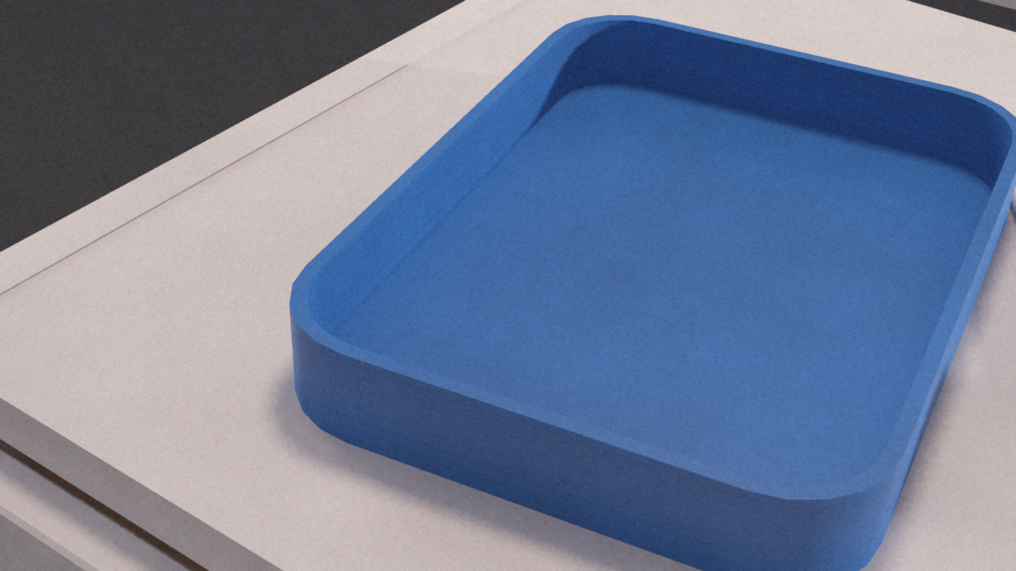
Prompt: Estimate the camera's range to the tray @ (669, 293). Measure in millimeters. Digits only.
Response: 321

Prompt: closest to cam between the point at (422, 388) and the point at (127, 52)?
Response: point at (422, 388)

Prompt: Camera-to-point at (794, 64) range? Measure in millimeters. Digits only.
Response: 375

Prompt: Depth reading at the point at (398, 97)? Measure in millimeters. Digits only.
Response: 394

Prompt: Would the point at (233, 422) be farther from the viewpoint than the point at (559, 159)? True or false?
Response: false

